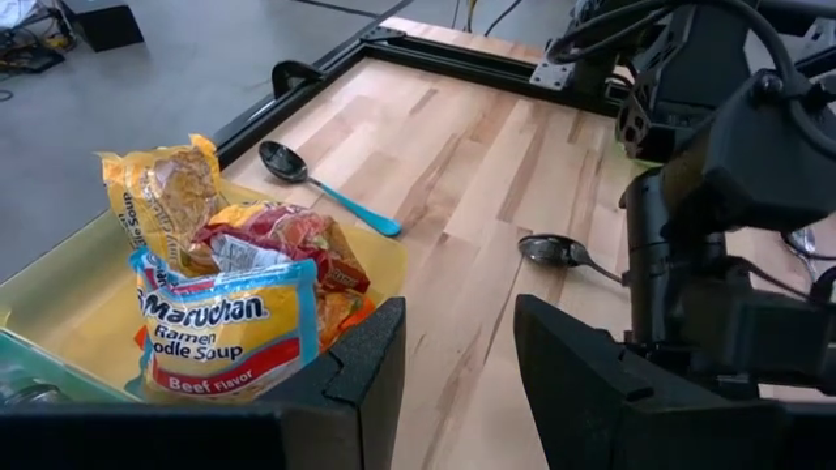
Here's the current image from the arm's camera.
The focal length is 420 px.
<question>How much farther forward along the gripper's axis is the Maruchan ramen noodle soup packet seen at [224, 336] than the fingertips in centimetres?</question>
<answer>11.2 centimeters</answer>
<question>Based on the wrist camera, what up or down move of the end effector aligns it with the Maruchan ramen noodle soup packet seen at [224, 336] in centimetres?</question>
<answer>8.0 centimeters down</answer>
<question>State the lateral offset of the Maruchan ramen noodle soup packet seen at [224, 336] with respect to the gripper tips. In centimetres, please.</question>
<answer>12.5 centimeters to the left</answer>
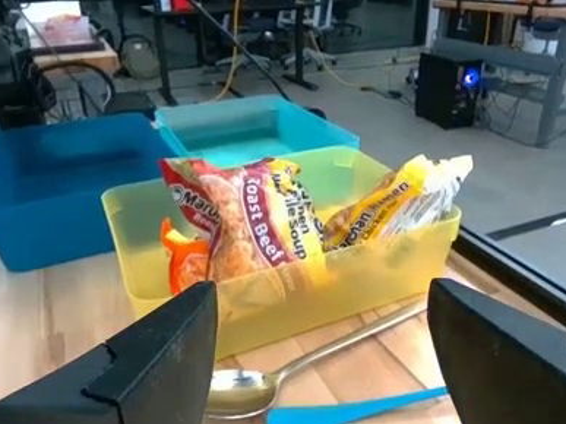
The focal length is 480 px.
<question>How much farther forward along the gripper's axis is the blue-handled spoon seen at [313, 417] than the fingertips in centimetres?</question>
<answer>12.7 centimeters</answer>
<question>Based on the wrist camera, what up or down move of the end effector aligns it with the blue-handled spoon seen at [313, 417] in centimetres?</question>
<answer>14.9 centimeters down</answer>
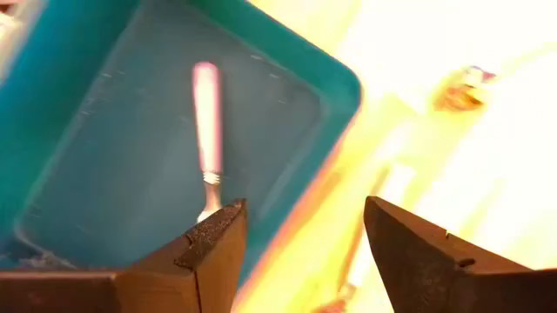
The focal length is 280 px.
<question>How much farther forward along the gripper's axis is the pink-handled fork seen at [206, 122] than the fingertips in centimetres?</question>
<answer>12.3 centimeters</answer>
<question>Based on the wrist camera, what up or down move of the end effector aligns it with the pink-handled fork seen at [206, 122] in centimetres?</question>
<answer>0.7 centimeters up</answer>
